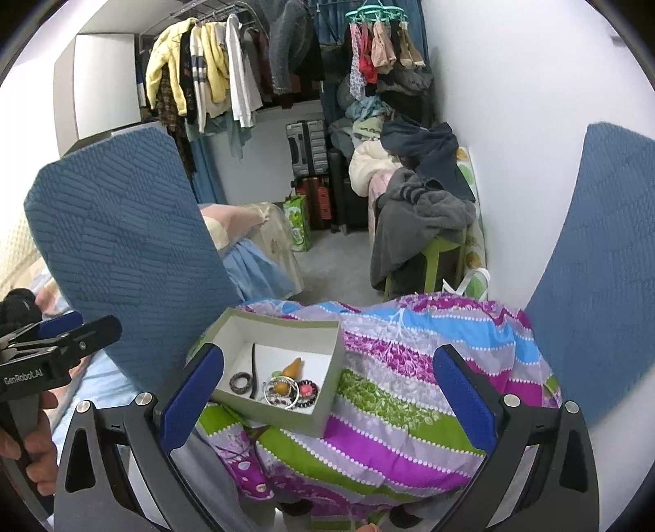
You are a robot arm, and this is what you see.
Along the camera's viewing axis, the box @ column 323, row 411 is 0.332 meters out.
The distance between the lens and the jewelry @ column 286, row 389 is 0.416 meters.
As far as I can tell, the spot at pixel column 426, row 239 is 0.754 meters from the camera.
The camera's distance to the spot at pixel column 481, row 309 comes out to 0.480 meters.
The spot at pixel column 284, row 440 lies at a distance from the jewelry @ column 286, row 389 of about 0.097 meters.
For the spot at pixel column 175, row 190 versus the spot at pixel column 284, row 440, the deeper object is the spot at pixel column 175, row 190.
